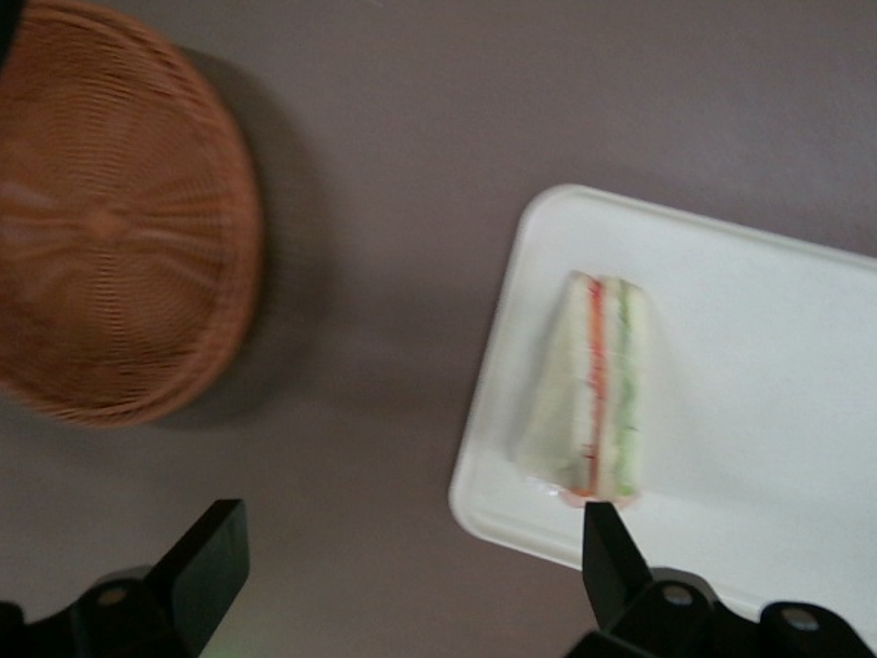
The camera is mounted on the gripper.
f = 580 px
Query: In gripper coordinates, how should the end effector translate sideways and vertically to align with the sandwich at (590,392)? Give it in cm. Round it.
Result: Right 10 centimeters, then down 3 centimeters
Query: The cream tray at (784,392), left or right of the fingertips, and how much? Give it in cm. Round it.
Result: Right 23 centimeters
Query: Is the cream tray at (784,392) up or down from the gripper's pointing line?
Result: Down
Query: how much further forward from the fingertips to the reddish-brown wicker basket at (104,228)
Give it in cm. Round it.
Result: 29 centimeters
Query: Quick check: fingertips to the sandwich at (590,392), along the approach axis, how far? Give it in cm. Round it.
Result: 23 centimeters
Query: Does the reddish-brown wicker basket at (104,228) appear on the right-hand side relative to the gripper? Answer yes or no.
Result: No
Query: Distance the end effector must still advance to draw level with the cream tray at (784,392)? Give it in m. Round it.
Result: 0.21 meters
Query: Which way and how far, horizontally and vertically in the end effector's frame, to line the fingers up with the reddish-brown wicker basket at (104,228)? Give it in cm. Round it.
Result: Left 26 centimeters, then up 8 centimeters
